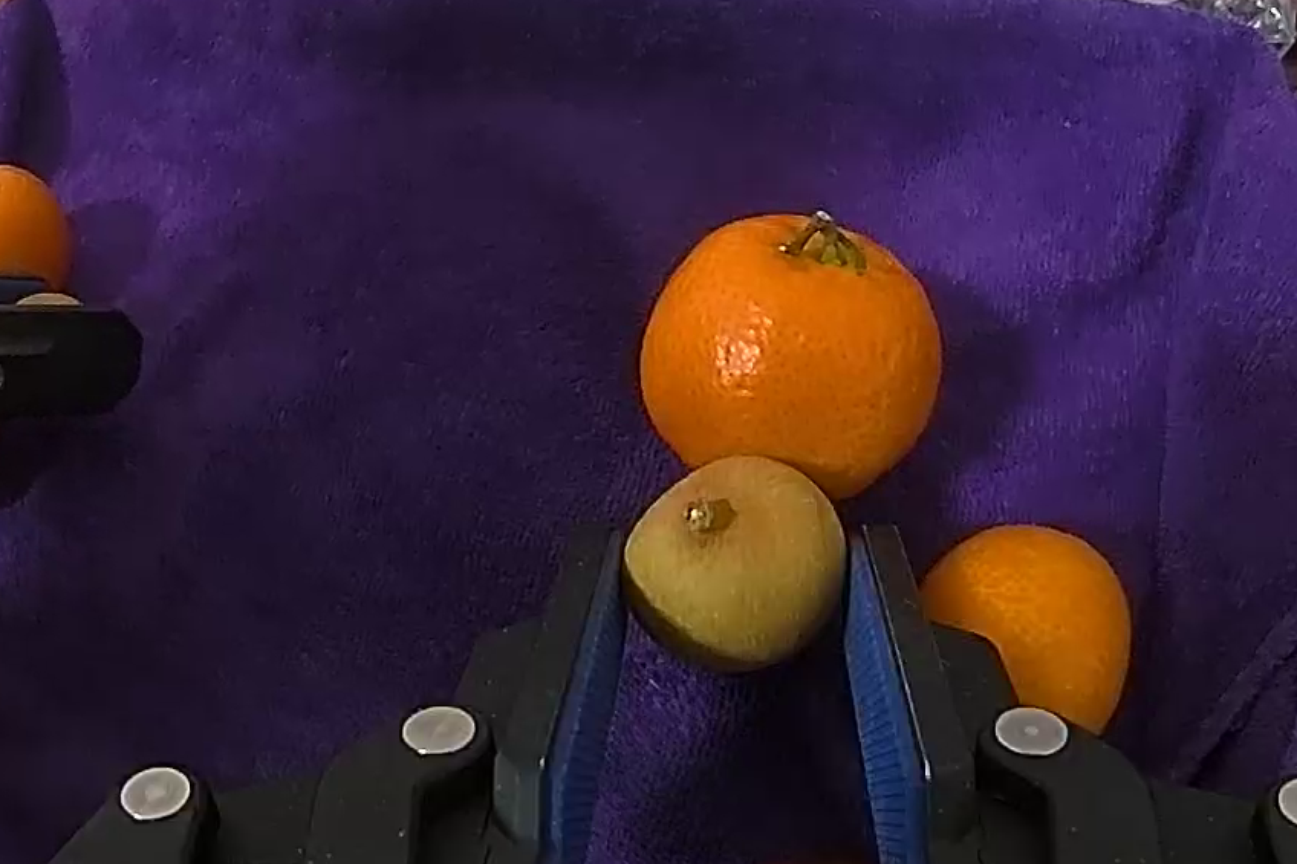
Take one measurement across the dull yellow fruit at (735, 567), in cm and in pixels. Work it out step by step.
True span ~ 2.7 cm
Edges: (650, 630), (831, 499)
Span in pixels = sqrt((831 - 650)**2 + (630 - 499)**2) = 223 px
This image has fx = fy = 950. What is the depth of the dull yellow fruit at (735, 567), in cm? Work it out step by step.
Distance = focal length * true span / span in pixels = 950 * 2.7 / 223 = 11.5 cm
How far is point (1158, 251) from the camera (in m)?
0.163
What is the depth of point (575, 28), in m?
0.191
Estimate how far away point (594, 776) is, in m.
0.084
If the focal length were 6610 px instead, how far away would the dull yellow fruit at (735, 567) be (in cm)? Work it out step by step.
Distance = focal length * true span / span in pixels = 6610 * 2.7 / 223 = 80.0 cm
